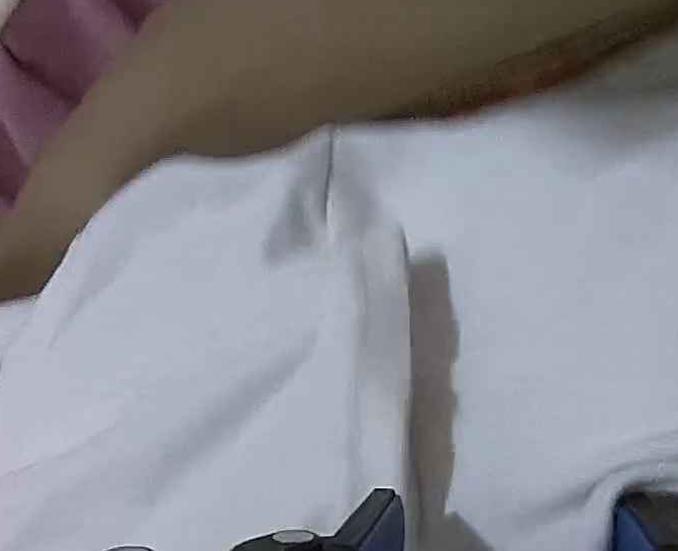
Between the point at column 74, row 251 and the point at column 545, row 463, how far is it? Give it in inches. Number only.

9.9

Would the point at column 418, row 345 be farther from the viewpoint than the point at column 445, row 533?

Yes.

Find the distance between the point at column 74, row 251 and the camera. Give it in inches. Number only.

13.1

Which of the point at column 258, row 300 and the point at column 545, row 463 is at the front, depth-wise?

point at column 545, row 463

